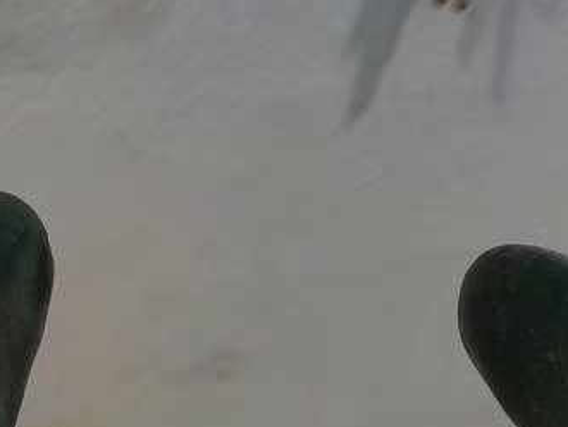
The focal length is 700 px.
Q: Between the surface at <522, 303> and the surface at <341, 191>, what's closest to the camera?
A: surface at <522, 303>
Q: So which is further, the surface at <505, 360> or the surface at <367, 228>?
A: surface at <367, 228>
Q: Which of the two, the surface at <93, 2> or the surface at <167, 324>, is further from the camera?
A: surface at <167, 324>
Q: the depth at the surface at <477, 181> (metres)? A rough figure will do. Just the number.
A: 0.27
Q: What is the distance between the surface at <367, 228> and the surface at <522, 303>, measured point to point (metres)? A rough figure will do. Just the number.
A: 0.18
